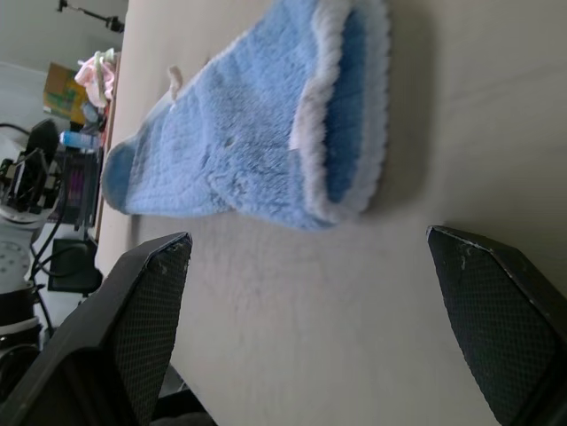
Operator: Roughly how far is point [174, 315] from point [351, 330] in the actual scene?
A) 14.5 centimetres
B) 6.9 centimetres
C) 3.3 centimetres
Robot: B
Operator: Point [351, 330] — depth?
A) 12.6 centimetres
B) 7.5 centimetres
Robot: A
Operator: What's the depth to point [458, 237]?
A) 4.8 centimetres
B) 8.3 centimetres
Robot: B
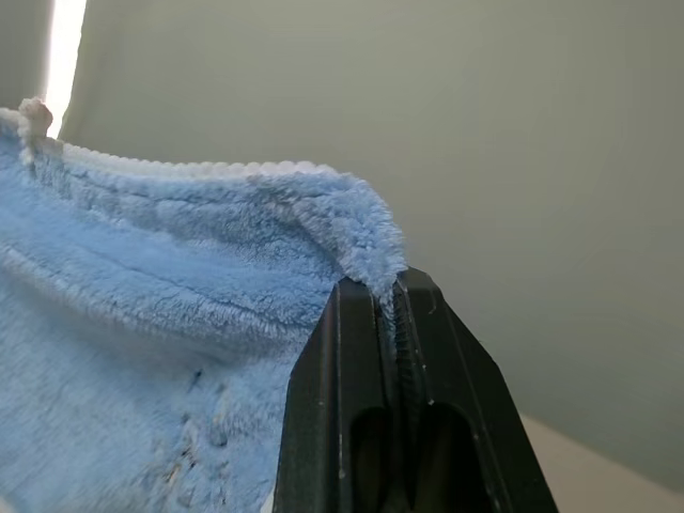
Operator: Roughly how far is point [94, 231] from point [391, 322] in the actual scene?
A) 6.4 centimetres
B) 9.5 centimetres
Robot: B
Operator: Point [145, 483] — depth?
A) 11.0 centimetres
B) 6.8 centimetres
Robot: A
Operator: What's the depth to point [146, 459]?
A) 23.0 centimetres
B) 5.7 centimetres
C) 2.8 centimetres
D) 11.4 centimetres
Robot: D
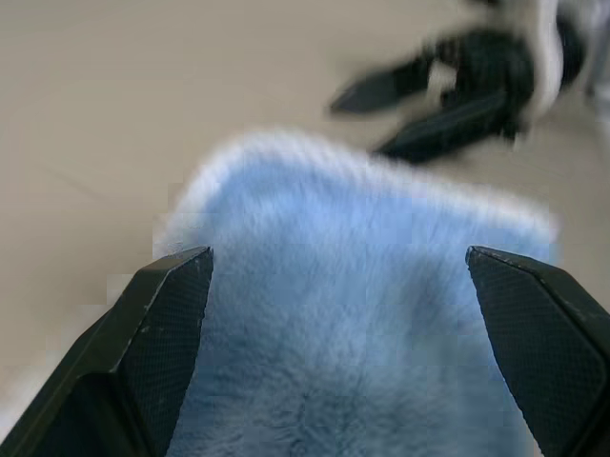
Operator: Roughly how far is point [485, 300] from point [293, 442] in the actual scene?
A) 3.9 centimetres
B) 2.6 centimetres
C) 5.9 centimetres
D) 9.0 centimetres
Robot: C
Operator: Point [525, 117] — depth?
A) 10.9 centimetres
B) 20.1 centimetres
Robot: B
Operator: What's the depth to point [485, 300]?
A) 17.6 centimetres
B) 9.5 centimetres
Robot: B
